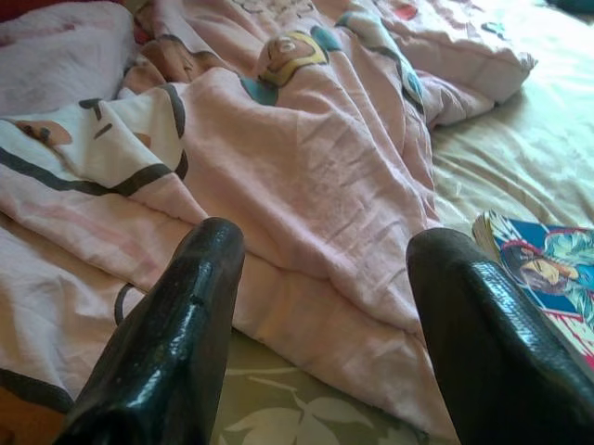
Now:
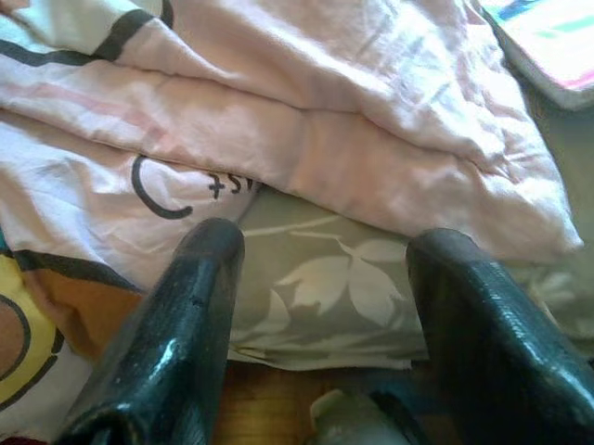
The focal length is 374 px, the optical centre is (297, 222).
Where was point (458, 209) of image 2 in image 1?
[403, 381]
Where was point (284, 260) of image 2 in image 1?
[237, 406]
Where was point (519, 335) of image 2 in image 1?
on the gripper
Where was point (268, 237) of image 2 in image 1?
[227, 380]
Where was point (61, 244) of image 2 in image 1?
[27, 363]
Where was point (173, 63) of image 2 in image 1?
[178, 209]
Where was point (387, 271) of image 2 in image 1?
[336, 431]
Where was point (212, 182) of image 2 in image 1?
hidden
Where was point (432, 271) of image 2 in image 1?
on the gripper
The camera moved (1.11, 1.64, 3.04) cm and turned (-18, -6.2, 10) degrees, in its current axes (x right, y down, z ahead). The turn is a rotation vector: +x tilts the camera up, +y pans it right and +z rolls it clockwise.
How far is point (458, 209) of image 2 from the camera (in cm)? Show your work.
Match in image 1: (403, 381)
Lens distortion: small
Without the rotation = (403, 381) rotated by (18, 6.2, -10) degrees = (455, 236)
Shift in y = 236 - 209 = 27 px
Pixels from centre = 236 - 222 = 14 px
Depth = (focal length * move down - pixels from centre * move ahead) / shift = (374 * 1.64 - 14 * 3.04) / 27 = (613.36 - 42.56) / 27 = 570.8 / 27 = 21.1 cm
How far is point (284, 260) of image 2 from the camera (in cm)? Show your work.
Match in image 1: (237, 406)
Lens distortion: small
Without the rotation = (237, 406) rotated by (18, 6.2, -10) degrees = (302, 279)
Shift in y = 279 - 260 = 19 px
Pixels from centre = 279 - 222 = 57 px
Depth = (focal length * move down - pixels from centre * move ahead) / shift = (374 * 1.64 - 57 * 3.04) / 19 = (613.36 - 173.28) / 19 = 440.08 / 19 = 23.2 cm
